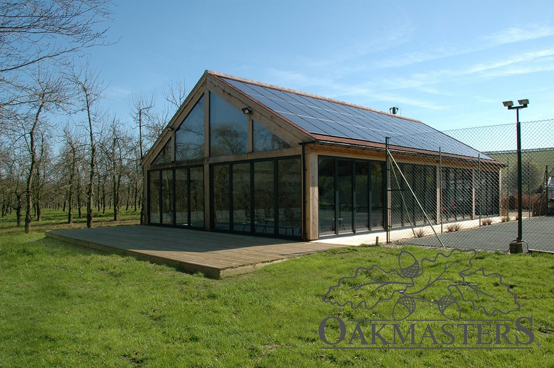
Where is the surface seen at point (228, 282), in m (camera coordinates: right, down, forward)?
(-0.81, 1.63, 6.47)

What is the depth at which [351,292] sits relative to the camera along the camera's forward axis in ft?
17.3

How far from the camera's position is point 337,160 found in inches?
444

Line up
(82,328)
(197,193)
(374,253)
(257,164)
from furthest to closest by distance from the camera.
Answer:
(197,193) > (257,164) > (374,253) > (82,328)

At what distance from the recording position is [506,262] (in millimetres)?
6422

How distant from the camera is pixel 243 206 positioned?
1259 cm

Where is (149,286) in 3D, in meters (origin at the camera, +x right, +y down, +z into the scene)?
(-2.04, 1.64, 6.28)

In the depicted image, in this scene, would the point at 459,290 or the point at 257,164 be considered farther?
the point at 257,164

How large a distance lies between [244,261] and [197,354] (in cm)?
400

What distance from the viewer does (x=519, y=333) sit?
148 inches

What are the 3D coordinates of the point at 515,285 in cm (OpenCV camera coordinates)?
(315, 134, 517)

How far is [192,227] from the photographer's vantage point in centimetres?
1482

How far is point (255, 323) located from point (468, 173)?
14.6 meters

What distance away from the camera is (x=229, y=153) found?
520 inches

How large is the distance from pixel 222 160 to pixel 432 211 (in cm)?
813

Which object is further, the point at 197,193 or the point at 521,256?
the point at 197,193

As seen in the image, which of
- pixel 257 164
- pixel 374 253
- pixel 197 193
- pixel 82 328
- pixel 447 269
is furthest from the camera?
pixel 197 193

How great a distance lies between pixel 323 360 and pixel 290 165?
792 cm

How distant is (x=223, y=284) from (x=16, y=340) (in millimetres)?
2899

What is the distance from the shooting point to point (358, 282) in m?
5.68

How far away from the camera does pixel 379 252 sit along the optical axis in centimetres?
812

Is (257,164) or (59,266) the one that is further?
(257,164)

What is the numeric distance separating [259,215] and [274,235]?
0.85 m
